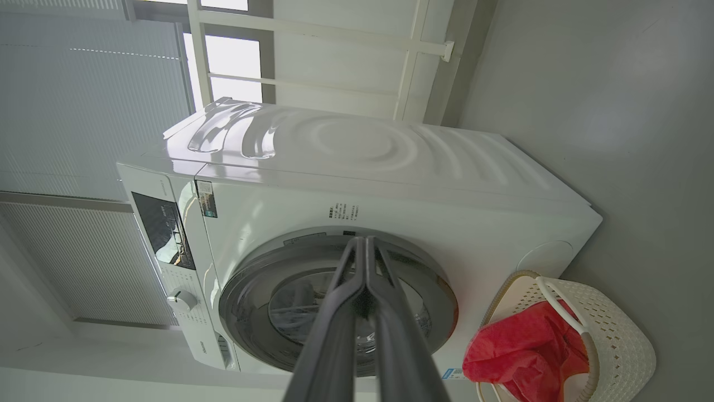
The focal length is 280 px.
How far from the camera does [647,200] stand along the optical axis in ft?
1.343

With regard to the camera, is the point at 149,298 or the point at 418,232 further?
the point at 149,298

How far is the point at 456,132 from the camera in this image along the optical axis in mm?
748

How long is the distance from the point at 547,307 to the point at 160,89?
176.8 centimetres

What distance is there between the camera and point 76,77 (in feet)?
4.380

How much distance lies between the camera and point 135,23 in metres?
1.228

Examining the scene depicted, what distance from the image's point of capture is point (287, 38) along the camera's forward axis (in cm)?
111.1

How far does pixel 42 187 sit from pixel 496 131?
8.279 ft

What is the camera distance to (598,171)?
1.646 feet

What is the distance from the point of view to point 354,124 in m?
0.699

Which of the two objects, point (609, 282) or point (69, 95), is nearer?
point (609, 282)

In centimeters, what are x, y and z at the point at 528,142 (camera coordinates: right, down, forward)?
(45.5, -14.7, 70.7)

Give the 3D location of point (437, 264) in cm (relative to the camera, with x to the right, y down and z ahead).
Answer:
(15.0, 11.6, 49.1)

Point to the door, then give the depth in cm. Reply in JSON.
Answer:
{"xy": [435, 290], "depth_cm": 49.0}

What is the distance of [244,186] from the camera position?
416mm

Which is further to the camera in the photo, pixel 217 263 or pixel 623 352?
pixel 217 263

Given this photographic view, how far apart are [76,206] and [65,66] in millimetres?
860

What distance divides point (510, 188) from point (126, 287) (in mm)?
2604
